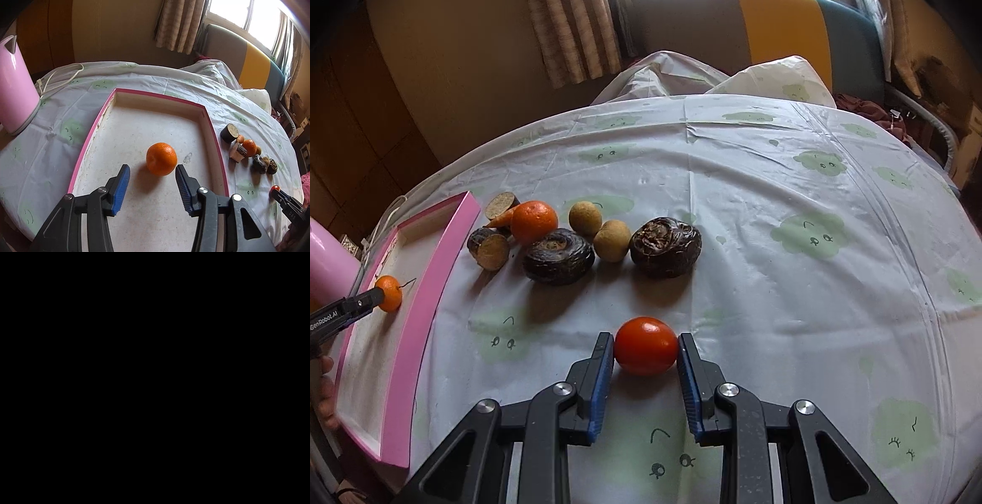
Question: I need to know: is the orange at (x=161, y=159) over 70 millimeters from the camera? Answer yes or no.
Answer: Yes

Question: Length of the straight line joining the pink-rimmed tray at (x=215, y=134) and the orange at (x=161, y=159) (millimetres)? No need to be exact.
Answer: 111 millimeters

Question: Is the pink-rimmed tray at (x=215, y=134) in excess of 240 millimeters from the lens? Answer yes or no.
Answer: No

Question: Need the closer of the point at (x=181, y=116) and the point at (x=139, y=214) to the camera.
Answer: The point at (x=139, y=214)

